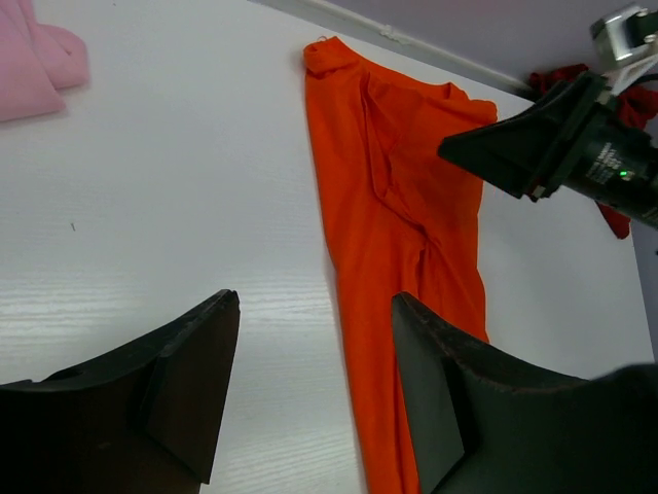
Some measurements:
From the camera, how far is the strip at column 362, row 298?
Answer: ~37.9 centimeters.
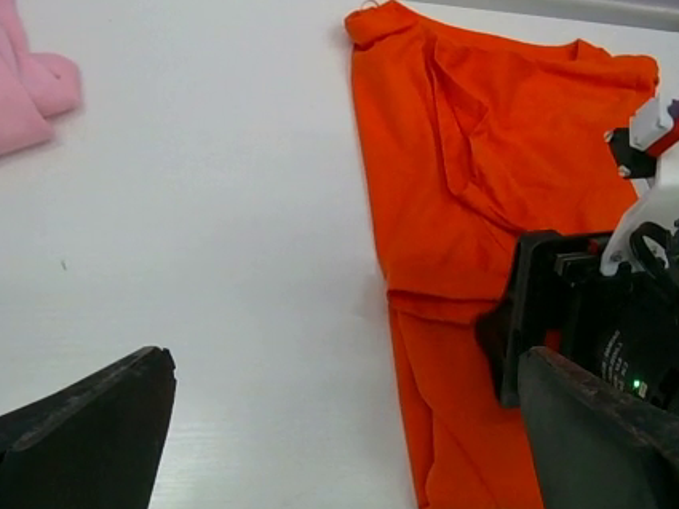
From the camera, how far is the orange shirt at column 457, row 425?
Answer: ~37.4 centimeters.
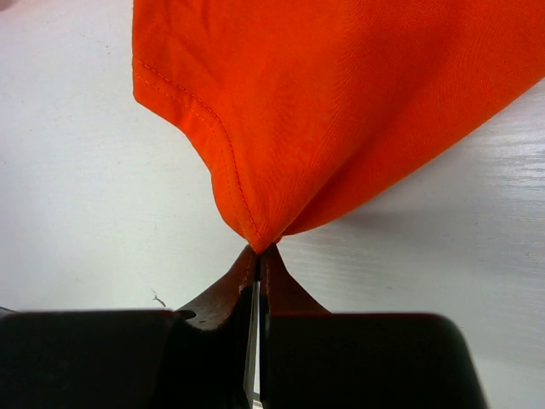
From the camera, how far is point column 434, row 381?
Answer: ~3.0 centimeters.
